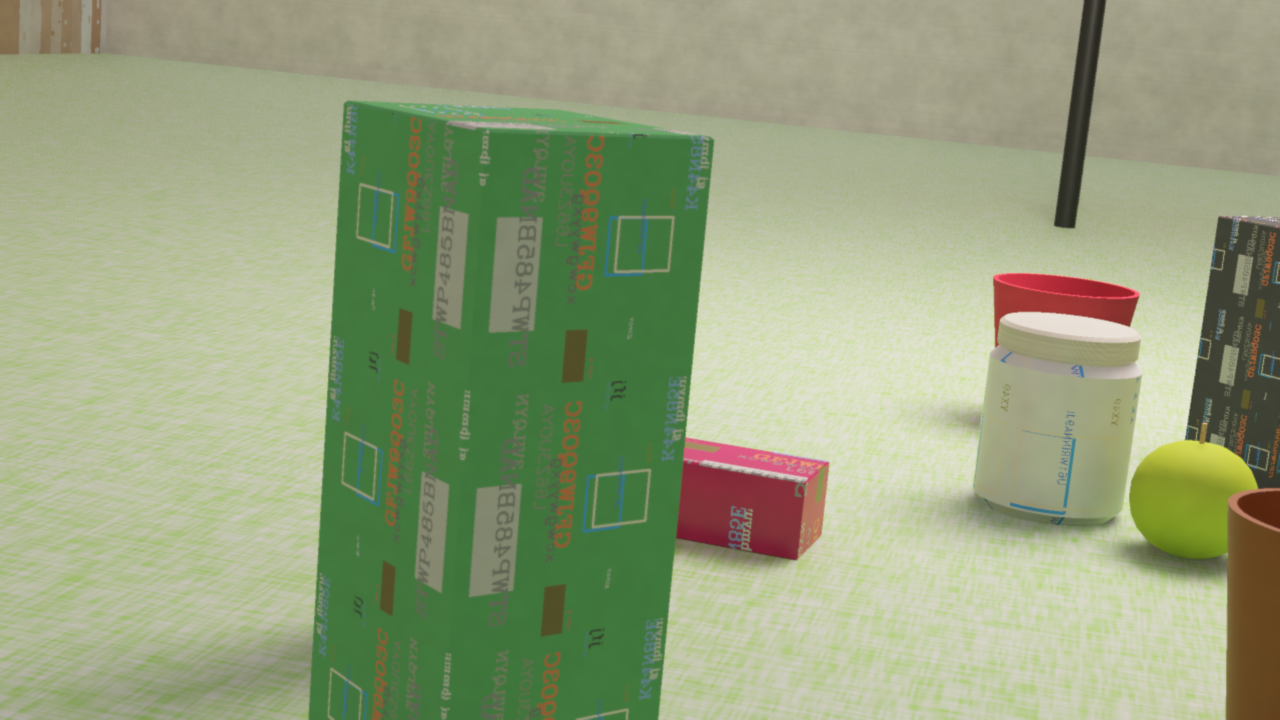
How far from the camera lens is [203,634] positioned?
680 mm

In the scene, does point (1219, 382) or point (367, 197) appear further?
point (1219, 382)

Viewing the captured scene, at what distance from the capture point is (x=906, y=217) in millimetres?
2365

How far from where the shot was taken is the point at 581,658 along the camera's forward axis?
1.583ft

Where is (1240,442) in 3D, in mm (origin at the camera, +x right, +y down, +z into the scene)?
(349, 48, 1067)

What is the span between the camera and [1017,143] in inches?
156.85

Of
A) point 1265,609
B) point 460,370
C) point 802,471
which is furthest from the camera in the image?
point 802,471

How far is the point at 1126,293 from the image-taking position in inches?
45.93

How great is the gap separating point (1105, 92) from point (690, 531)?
10.775 feet

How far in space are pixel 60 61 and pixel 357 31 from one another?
0.69 meters

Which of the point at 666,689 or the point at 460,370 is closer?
the point at 460,370

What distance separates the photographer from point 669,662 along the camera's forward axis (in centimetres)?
69.5

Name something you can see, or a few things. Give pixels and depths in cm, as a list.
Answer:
- jar [1058,419]: 92.5 cm

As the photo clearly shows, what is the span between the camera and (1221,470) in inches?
34.55

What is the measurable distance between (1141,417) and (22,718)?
0.84 m

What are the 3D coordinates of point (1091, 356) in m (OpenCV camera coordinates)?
(0.227, -0.002, 0.921)

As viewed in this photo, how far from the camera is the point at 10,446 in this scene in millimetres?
910

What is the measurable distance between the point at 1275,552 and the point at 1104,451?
1.040 feet
